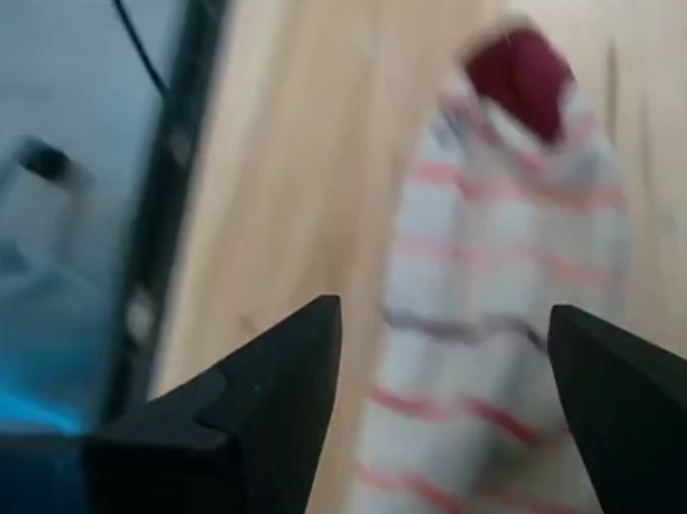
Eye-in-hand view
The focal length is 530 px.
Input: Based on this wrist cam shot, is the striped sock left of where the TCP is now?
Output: No.
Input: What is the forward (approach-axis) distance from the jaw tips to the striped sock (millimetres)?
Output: 38
